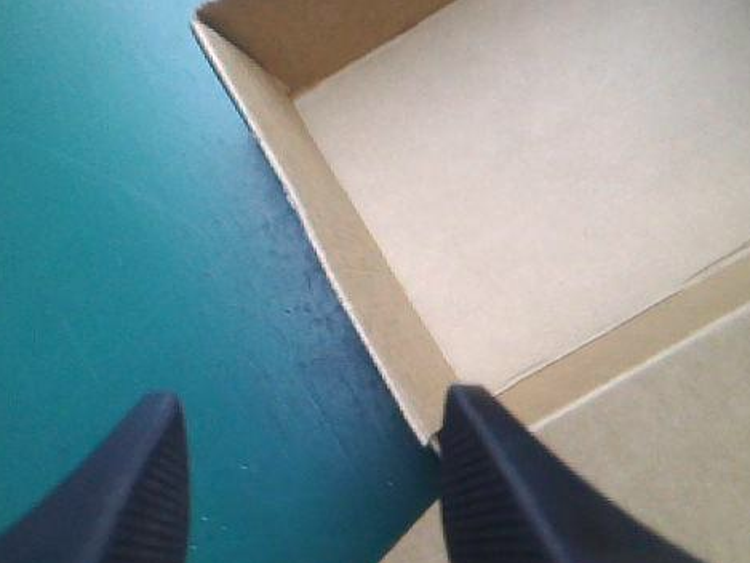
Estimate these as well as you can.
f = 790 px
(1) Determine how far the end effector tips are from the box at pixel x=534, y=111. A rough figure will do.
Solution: 30 cm
